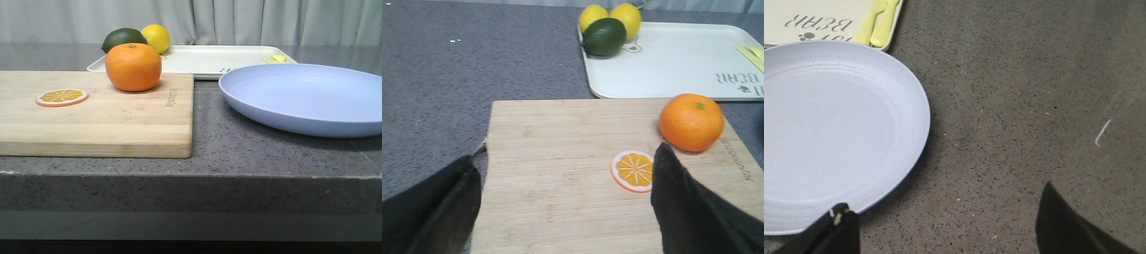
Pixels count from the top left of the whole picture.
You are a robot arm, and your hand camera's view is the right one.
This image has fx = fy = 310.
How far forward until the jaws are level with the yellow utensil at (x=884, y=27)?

about 343 millimeters

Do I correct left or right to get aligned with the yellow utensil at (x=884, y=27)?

left

